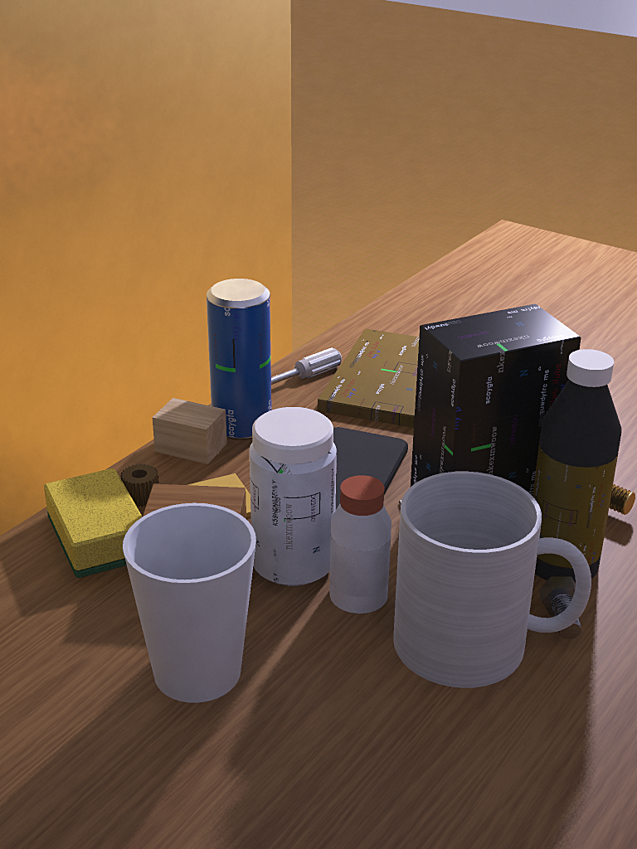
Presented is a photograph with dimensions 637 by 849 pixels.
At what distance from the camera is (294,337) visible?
2596 millimetres

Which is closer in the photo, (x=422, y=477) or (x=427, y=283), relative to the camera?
(x=422, y=477)

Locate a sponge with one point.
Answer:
(91,520)

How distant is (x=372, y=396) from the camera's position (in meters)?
1.06

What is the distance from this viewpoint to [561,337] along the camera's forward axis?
81.6 centimetres

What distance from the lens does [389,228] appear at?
3165mm

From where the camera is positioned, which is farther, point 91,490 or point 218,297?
point 218,297

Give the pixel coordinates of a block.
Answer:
[190,430]

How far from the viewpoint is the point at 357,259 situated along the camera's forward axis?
298.2 cm

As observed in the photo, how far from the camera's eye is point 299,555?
0.83m

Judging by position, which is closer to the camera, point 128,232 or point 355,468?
point 355,468

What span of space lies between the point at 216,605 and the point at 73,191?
29.92 inches

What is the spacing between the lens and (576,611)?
0.76m

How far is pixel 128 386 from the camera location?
151.2 cm

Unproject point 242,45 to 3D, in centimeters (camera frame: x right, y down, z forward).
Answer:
(-9.7, -48.6, 149.0)

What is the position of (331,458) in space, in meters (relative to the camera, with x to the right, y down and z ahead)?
(0.009, 0.023, 0.807)

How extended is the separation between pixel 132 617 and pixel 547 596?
292 mm

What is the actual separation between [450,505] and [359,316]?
481 mm

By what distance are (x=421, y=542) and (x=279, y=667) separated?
5.45 inches
